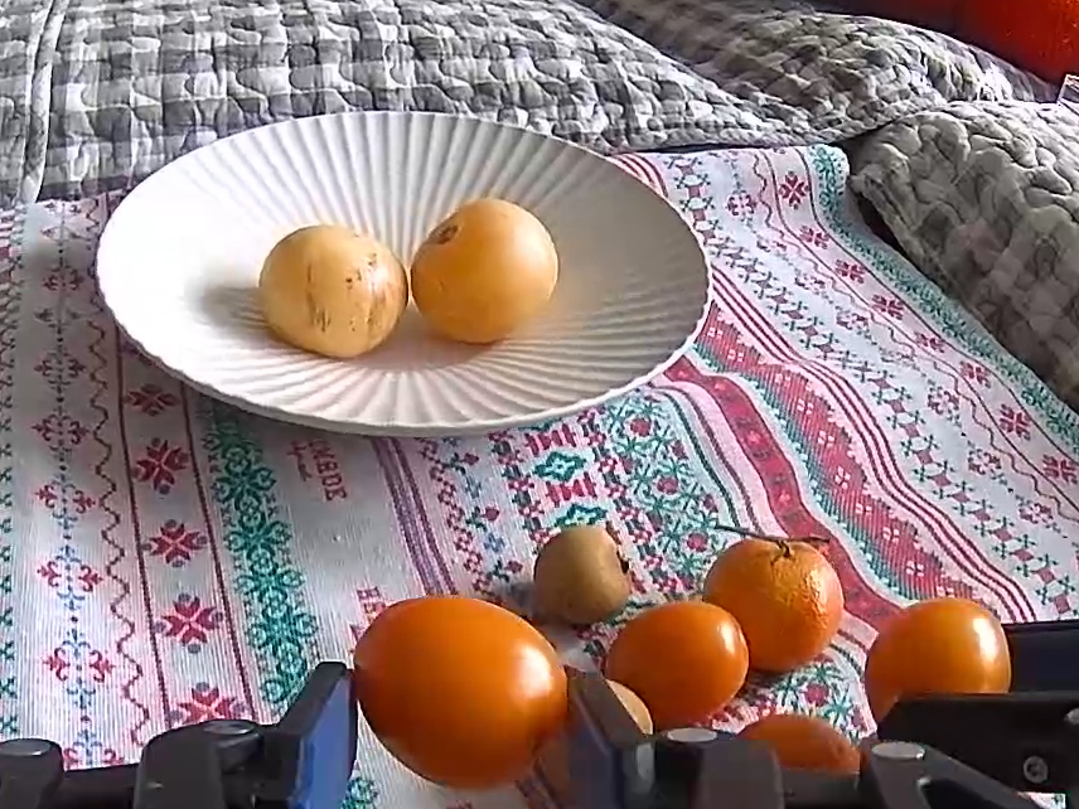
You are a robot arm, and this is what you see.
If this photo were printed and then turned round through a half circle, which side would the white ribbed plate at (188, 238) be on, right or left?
right
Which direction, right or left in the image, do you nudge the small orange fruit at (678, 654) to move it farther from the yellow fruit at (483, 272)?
right
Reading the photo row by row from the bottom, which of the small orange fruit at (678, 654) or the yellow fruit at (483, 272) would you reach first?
the small orange fruit
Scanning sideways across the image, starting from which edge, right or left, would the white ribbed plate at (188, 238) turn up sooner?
left
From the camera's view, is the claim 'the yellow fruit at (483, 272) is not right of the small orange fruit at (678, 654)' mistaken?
no
